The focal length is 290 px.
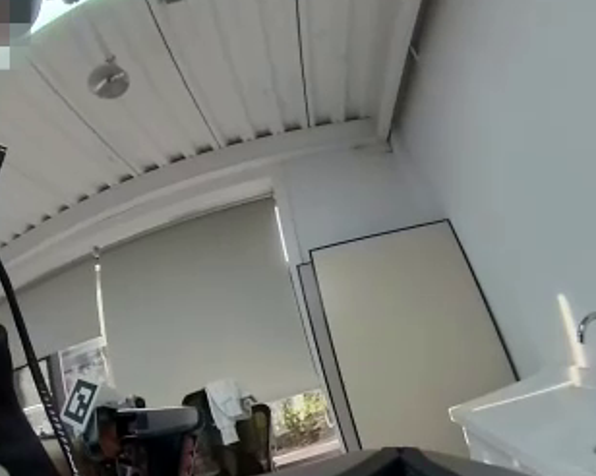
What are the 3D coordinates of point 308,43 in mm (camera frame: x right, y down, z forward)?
(-2, -1229, 1805)

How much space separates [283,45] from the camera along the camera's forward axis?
70.90 inches

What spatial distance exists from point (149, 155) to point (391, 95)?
190.3cm

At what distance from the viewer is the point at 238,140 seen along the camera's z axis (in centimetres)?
253.8

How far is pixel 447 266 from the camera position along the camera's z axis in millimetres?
1552

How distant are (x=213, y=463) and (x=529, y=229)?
1828 millimetres

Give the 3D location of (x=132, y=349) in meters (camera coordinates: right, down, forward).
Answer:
(-1.469, 0.866, 2.423)

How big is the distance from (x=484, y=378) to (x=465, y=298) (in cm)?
46.6

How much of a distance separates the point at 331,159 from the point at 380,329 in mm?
1555

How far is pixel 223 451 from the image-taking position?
124.1 centimetres

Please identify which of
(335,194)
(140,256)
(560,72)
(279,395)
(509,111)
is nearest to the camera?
(560,72)

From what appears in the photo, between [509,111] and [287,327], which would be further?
[287,327]

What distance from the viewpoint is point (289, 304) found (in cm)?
231.0

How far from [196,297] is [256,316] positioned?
0.540 metres

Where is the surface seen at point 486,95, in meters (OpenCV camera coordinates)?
(0.792, -0.699, 1.125)

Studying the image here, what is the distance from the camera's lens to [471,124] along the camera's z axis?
1.308 m

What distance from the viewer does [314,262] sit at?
175.9 centimetres

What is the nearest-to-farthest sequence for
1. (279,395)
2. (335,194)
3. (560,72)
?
(560,72) → (279,395) → (335,194)

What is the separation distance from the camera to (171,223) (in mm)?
2731

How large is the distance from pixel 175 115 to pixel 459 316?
2.315 meters

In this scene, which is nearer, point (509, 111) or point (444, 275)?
point (509, 111)

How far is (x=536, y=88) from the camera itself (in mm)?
805
